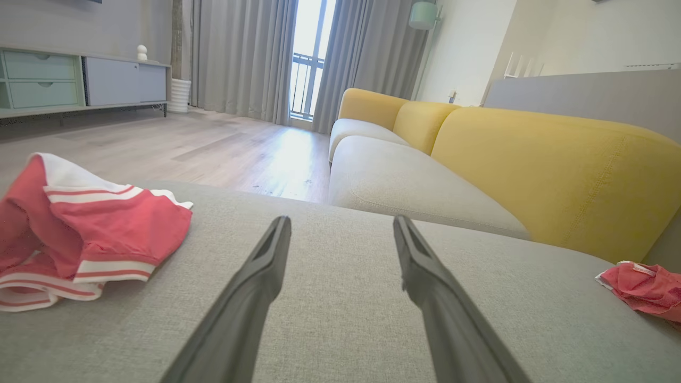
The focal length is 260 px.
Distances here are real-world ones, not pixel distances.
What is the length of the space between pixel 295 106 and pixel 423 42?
1909 mm

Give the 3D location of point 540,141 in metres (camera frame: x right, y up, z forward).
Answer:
(0.653, 0.202, 0.829)

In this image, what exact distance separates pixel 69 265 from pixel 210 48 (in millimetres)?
4016

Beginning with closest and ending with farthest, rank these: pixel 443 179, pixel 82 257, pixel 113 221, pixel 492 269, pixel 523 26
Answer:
pixel 82 257, pixel 113 221, pixel 492 269, pixel 443 179, pixel 523 26

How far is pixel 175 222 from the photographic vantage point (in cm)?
29.1

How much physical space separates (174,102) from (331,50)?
2010 mm

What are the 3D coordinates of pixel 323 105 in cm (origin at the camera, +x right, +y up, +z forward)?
(-23.3, 136.6, 361.5)

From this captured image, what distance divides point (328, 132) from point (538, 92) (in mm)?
2736

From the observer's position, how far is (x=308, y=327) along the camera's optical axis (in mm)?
227

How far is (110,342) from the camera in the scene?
0.183 metres

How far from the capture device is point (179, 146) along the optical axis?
185.6 centimetres

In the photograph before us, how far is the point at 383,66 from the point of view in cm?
343.7

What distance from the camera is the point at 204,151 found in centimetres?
186.5

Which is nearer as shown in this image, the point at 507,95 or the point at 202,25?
the point at 507,95

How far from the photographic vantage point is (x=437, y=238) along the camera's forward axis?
43.4cm

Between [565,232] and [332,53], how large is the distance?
345.8 cm

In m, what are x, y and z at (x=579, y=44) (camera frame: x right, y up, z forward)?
(1.324, 0.879, 1.364)

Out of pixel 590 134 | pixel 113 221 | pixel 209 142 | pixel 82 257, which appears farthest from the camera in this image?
pixel 209 142

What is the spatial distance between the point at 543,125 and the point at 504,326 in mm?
866

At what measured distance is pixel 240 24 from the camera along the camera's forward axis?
324.0 cm

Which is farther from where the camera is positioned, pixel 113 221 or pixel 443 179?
pixel 443 179

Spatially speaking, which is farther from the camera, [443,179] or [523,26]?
[523,26]

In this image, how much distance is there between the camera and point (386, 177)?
82.3cm
